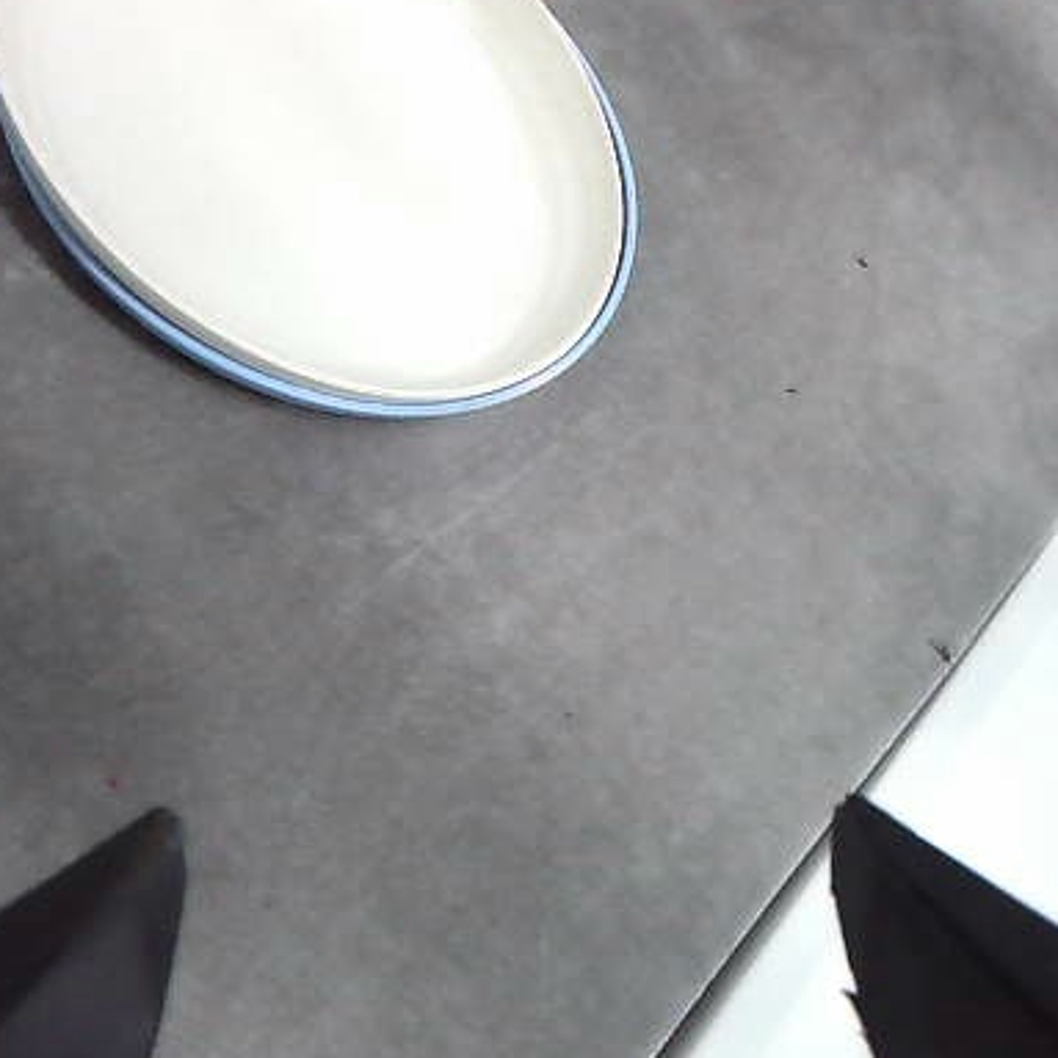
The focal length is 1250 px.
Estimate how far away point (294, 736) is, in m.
0.326
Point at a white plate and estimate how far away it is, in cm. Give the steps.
Position in the image: (299, 122)
Opposite edges: (6, 146), (625, 146)
Span in the image = 625 - 6 = 619 px
Physical span: about 20.0 cm
Depth = focal length * physical span / span in the image = 1250 * 20.0 / 619 = 40.4 cm
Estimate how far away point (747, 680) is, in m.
0.396
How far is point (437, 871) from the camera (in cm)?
32.9
